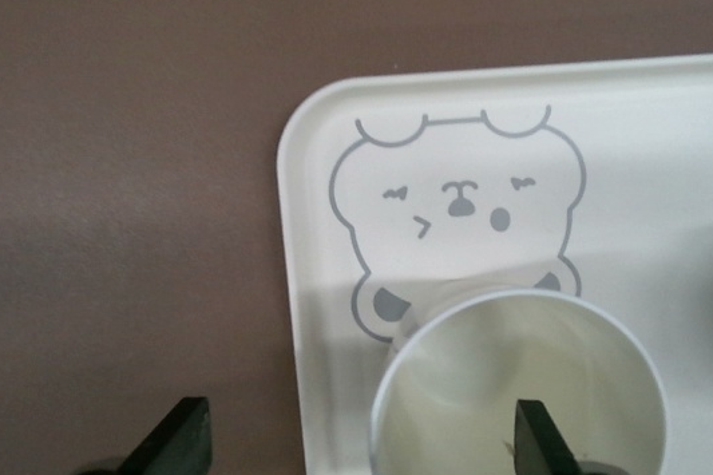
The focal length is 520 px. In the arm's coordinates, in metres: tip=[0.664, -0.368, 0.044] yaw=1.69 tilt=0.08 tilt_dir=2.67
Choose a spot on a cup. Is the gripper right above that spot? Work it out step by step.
Cup: at (495, 347)
Going straight down, the gripper lands at: (362, 428)
Gap right in the picture ≈ 0.053 m
Gap up in the picture ≈ 0.014 m
Picture right, in the arm's axes = (cos(yaw), sin(yaw)) = (cos(1.69), sin(1.69)) = (-0.119, 0.993)
Picture up, in the arm's axes = (-sin(yaw), cos(yaw)) = (-0.993, -0.119)
Move = gap right · picture right + gap up · picture up = 0.053 · (-0.119, 0.993) + 0.014 · (-0.993, -0.119) = (-0.020, 0.051) m
New position = tip + move = (0.664, -0.368) + (-0.020, 0.051) = (0.644, -0.317) m
Length of the move = √((-0.020)² + 0.051²) = 0.055 m
Lined up (within 0.02 m)? 0.055 ≥ 0.02, so no
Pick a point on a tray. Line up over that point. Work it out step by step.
Tray: at (648, 186)
Going straight down, the gripper lands at: (362, 428)
Gap right in the picture ≈ 0.117 m
Gap up in the picture ≈ 0.079 m
Picture right, in the arm's axes = (cos(yaw), sin(yaw)) = (cos(1.69), sin(1.69)) = (-0.119, 0.993)
Picture up, in the arm's axes = (-sin(yaw), cos(yaw)) = (-0.993, -0.119)
Move = gap right · picture right + gap up · picture up = 0.117 · (-0.119, 0.993) + 0.079 · (-0.993, -0.119) = (-0.092, 0.107) m
New position = tip + move = (0.664, -0.368) + (-0.092, 0.107) = (0.572, -0.261) m
Length of the move = √((-0.092)² + 0.107²) = 0.141 m
Already lined up (within 0.02 m)? 0.141 ≥ 0.02, so no
